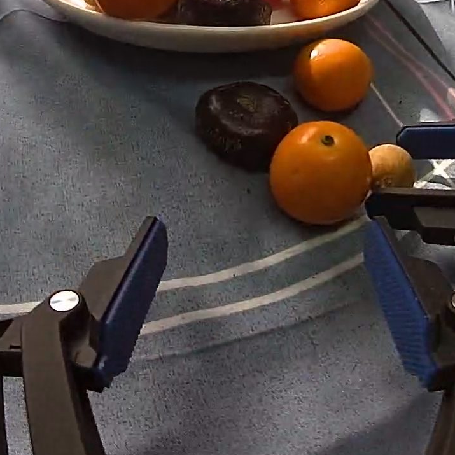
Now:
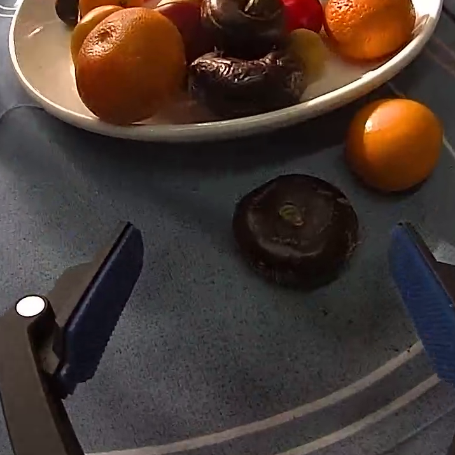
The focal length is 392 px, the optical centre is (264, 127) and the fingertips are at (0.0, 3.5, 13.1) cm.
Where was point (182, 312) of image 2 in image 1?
[143, 176]
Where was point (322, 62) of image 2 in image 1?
[282, 16]
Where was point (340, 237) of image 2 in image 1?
[282, 125]
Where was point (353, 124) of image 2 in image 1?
[300, 55]
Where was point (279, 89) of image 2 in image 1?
[250, 15]
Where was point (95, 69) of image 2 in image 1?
out of view
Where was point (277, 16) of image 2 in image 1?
out of view
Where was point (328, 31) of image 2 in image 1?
out of view
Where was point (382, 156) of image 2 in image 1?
[322, 74]
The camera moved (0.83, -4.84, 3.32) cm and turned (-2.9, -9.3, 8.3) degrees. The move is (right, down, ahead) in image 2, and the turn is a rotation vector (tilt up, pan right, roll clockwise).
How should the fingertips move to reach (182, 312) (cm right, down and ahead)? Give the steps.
Match in image 1: (143, 176)
Lens distortion: too large to triangulate
Depth ≈ 12.5 cm
Right of the camera ≈ -2.9 cm
Down from the camera ≈ 6.5 cm
From the fingertips = (right, down, depth) - fingertips = (-2.9, 6.5, 12.5) - (0.0, 3.5, 13.1) = (-2.9, 3.0, -0.6) cm
Between the fingers? no
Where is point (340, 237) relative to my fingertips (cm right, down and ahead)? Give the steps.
Match in image 1: (282, 125)
Lens distortion: small
Without the rotation = (282, 125) rotated by (2.9, 9.3, -8.3) degrees = (345, 98)
Parallax in y = 98 - 237 = -139 px
Pixels from centre = 98 - 127 = -29 px
Depth = (focal length * move down - pixels from centre * move ahead) / parallax = (392 * (-4.84) - (-29) * 3.32) / (-139) = (-1897.28 - (-96.28)) / (-139) = -1801 / (-139) = 13.0 cm
Right of the camera ≈ 2.6 cm
Down from the camera ≈ 3.8 cm
From the fingertips = (right, down, depth) - fingertips = (2.6, 3.8, 13.0) - (0.0, 3.5, 13.1) = (2.6, 0.3, -0.1) cm
Between the fingers? maybe
